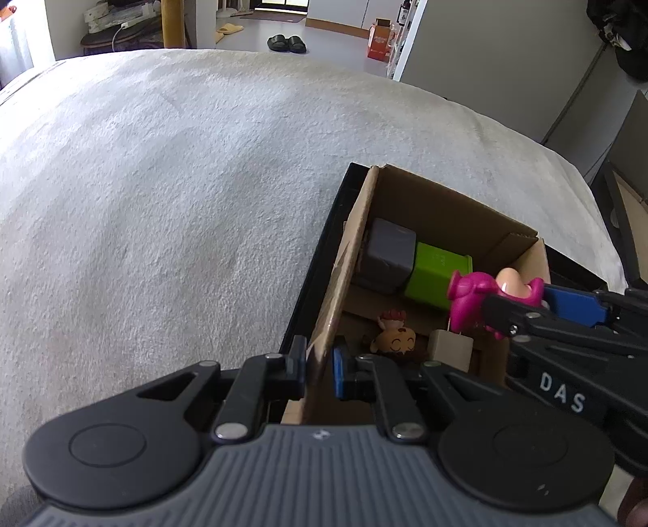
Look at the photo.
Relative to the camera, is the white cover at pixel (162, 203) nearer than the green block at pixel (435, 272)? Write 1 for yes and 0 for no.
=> 0
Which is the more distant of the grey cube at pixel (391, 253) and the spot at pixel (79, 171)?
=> The spot at pixel (79, 171).
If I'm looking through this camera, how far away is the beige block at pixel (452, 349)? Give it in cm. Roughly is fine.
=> 21 centimeters.
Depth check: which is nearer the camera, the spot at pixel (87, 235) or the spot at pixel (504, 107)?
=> The spot at pixel (87, 235).
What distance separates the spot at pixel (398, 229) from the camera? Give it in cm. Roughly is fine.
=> 23 centimeters.
